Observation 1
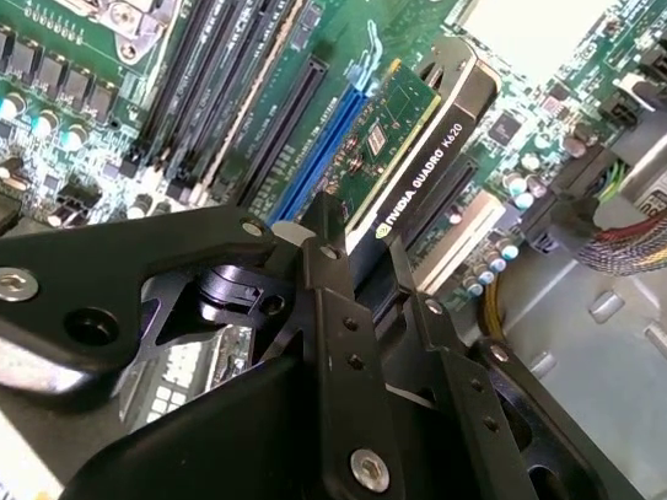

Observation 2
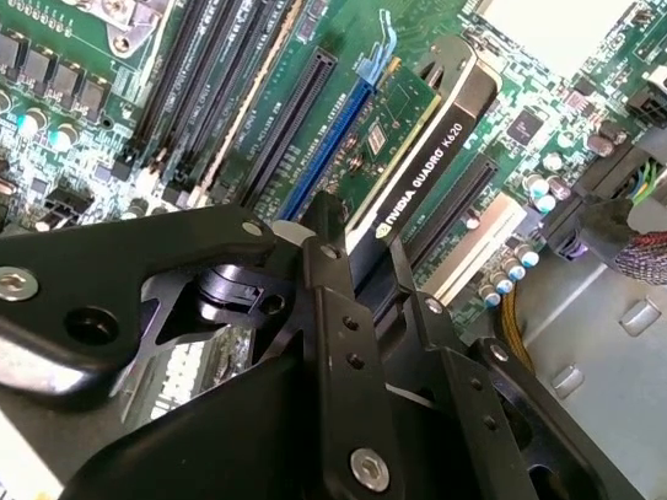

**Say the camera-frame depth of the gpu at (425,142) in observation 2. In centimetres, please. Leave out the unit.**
13.3

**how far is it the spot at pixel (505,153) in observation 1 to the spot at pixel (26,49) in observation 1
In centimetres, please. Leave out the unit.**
20.5

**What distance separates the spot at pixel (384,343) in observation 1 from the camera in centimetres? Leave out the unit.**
12.3

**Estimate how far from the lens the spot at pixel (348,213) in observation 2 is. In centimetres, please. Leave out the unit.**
15.0

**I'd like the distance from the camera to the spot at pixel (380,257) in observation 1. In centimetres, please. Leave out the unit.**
13.6

